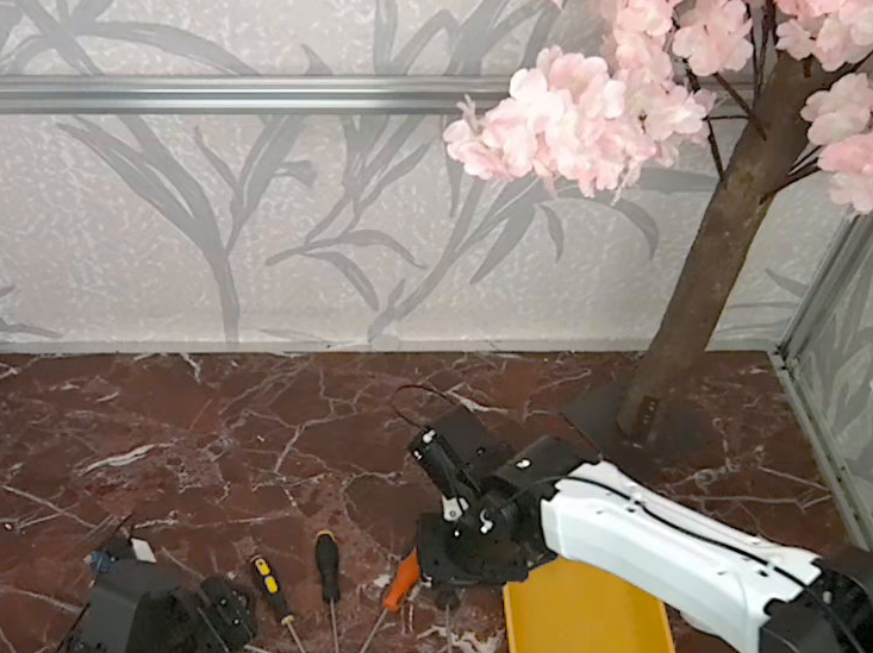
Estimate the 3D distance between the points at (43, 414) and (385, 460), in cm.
45.7
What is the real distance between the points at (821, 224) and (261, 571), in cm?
83.4
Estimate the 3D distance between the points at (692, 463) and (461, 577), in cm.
46.2
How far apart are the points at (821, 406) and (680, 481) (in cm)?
29.3
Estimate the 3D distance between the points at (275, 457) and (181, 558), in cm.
18.0
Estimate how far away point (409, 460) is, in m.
1.109
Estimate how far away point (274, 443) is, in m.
1.127
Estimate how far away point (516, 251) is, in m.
1.157
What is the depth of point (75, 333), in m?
1.258
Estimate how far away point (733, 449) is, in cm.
112.4
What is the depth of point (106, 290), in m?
1.198
